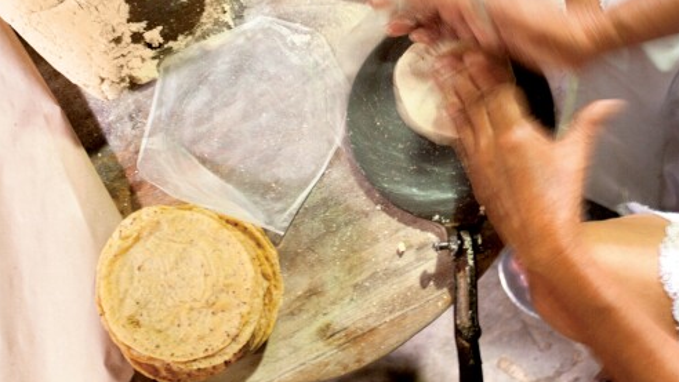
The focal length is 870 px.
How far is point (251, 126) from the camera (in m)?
0.750
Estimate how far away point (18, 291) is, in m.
0.687
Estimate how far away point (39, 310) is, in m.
0.689
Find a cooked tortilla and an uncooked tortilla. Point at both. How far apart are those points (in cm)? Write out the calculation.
Cooked tortilla: pixel (187, 291), depth ~ 65.4 cm
Uncooked tortilla: pixel (421, 95), depth ~ 70.8 cm
Gap in the image plane ~ 22.9 cm
Depth gap = 70.8 - 65.4 = 5.4 cm
Straight-line distance = sqrt(gap in the image plane**2 + depth gap**2) = sqrt(22.9**2 + 5.4**2) = 23.5 cm
